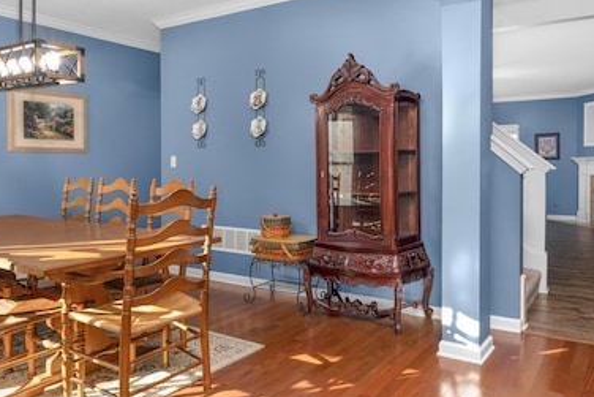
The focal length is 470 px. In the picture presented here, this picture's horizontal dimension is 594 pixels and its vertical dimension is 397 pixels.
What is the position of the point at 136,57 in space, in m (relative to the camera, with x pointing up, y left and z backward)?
(1.62, 1.77, -5.72)

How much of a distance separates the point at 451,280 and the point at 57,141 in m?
4.14

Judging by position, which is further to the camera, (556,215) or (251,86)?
(556,215)

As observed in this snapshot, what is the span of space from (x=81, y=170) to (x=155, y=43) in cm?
166

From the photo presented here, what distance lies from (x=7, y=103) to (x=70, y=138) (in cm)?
61

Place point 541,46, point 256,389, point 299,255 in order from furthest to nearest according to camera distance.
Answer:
1. point 541,46
2. point 299,255
3. point 256,389

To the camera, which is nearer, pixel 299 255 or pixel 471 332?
pixel 471 332

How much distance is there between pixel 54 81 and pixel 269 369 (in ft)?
6.88

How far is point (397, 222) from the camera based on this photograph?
3.14 metres

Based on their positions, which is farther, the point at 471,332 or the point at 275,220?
the point at 275,220

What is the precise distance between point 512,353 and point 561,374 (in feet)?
1.14

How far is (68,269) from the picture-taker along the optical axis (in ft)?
7.38

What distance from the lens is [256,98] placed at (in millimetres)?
4327

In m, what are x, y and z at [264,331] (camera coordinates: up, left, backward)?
(-0.90, 0.19, -3.36)

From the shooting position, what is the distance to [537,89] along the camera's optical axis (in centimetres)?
830

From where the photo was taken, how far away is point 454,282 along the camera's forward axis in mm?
2777

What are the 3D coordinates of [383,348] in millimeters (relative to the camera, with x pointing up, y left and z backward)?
(-923, -545, -2922)

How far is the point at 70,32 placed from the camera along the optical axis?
518cm

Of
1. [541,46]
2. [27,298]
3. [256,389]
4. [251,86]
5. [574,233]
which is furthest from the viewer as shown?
[574,233]

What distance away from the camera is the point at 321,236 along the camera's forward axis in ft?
11.5

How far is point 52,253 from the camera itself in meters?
2.49

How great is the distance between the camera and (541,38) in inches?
197

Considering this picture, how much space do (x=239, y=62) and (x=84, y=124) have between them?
1871 millimetres
